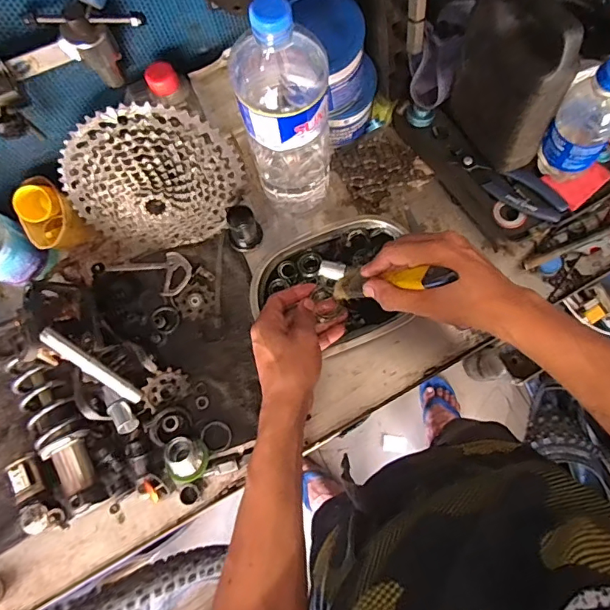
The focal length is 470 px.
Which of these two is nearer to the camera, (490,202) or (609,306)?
(490,202)

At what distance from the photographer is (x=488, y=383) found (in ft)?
4.469

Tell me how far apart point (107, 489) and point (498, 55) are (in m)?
0.630

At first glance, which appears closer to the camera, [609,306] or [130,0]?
[130,0]

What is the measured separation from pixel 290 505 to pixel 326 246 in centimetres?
31.9

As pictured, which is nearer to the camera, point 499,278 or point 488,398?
point 499,278

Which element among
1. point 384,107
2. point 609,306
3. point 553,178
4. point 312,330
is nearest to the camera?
point 312,330

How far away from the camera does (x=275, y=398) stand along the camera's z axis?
17.52 inches

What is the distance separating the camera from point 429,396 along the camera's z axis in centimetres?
136.1

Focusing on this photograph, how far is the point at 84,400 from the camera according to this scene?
1.815 ft

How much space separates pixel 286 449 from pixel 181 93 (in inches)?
14.84

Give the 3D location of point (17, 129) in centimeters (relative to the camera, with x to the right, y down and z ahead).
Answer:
(-24.3, -15.0, 40.9)

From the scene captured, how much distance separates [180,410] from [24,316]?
0.196m

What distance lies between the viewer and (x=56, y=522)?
1.740ft

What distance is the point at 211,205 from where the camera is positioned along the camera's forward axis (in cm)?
57.8

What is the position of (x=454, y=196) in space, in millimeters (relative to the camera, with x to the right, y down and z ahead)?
(201, -147, 616)

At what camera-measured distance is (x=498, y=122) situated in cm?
50.7

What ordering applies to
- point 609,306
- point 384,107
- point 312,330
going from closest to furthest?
point 312,330 → point 384,107 → point 609,306

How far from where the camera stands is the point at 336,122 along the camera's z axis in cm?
58.1

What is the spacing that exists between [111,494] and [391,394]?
1.110 feet

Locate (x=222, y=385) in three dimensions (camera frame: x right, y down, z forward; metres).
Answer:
(-0.099, 0.097, 0.591)

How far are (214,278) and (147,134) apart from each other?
19.7 centimetres

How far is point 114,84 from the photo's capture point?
47.3 cm
